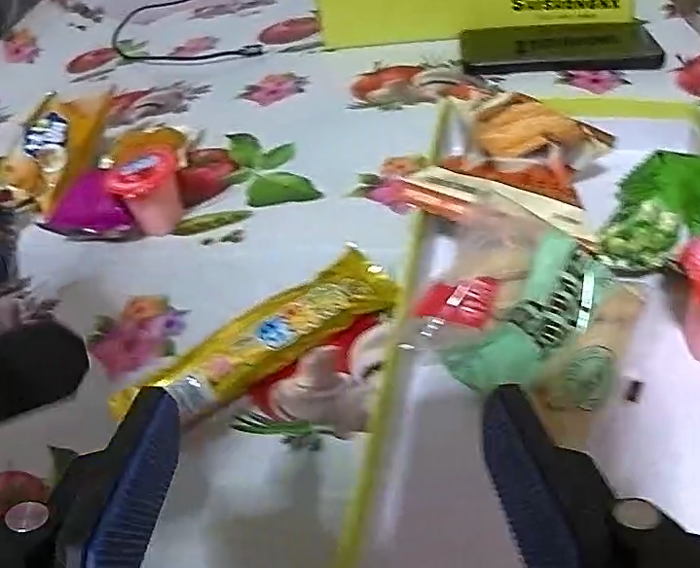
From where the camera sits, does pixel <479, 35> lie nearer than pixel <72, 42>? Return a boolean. true
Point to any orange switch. orange switch not visible
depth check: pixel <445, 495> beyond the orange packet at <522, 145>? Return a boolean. false
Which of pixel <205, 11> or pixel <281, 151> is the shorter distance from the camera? pixel <281, 151>
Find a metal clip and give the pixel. not visible
